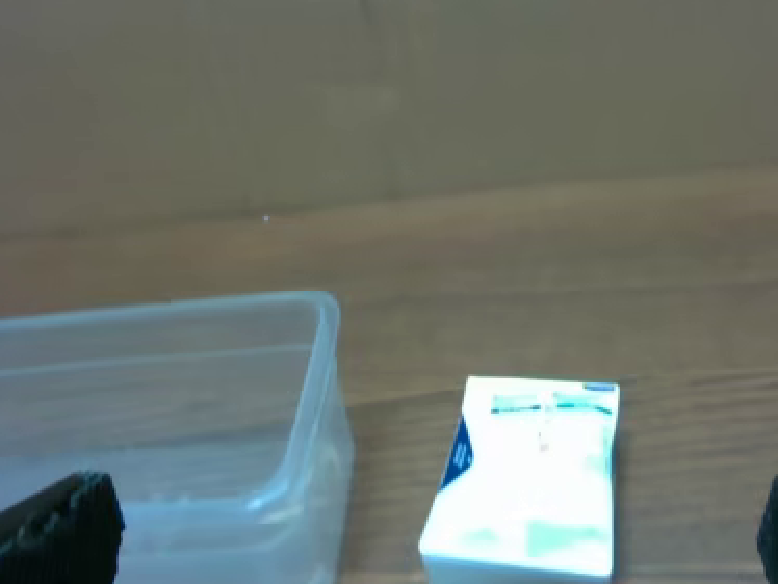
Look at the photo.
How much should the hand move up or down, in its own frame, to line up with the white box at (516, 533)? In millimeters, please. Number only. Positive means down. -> 151
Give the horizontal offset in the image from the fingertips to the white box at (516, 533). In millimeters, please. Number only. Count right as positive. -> 35
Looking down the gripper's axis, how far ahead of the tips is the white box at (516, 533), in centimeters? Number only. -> 14.0
